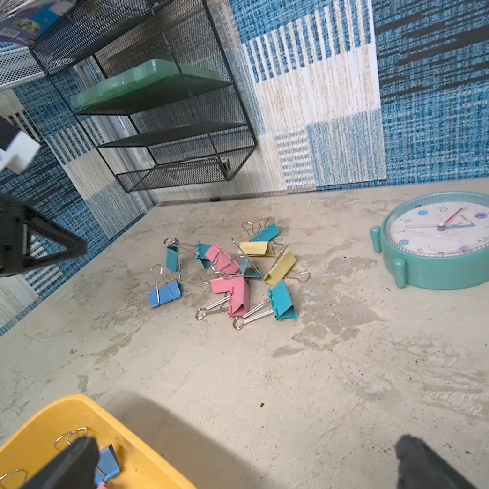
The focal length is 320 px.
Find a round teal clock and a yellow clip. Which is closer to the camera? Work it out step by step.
Round teal clock: pixel (443, 240), depth ~ 33.6 cm
Yellow clip: pixel (287, 260), depth ~ 45.2 cm
Comparison: 33.6 < 45.2
Closer: round teal clock
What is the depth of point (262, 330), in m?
0.379
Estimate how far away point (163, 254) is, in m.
0.637
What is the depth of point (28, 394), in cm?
45.0
